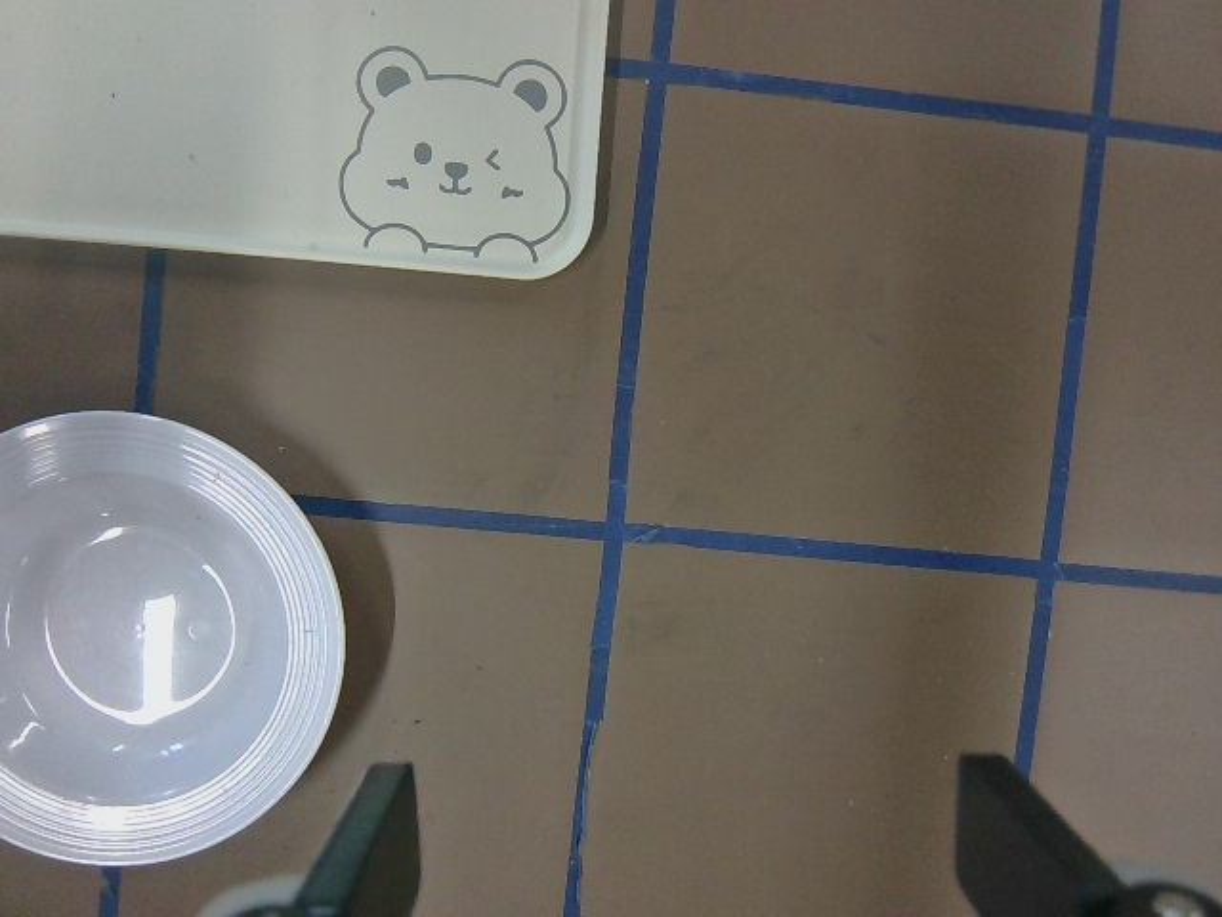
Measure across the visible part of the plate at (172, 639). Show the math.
True span: about 21.8 cm
Opposite edges: (171, 423), (171, 856)
Span in the image = 856 - 423 = 433 px
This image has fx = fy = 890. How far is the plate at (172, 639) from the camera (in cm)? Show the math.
Distance from the camera = focal length * true span / span in the image = 890 * 21.8 / 433 = 44.8 cm
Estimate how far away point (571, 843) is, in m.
0.48
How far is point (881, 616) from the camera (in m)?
0.48
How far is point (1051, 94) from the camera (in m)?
0.47
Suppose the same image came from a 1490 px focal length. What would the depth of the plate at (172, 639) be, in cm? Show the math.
Distance from the camera = focal length * true span / span in the image = 1490 * 21.8 / 433 = 75.0 cm
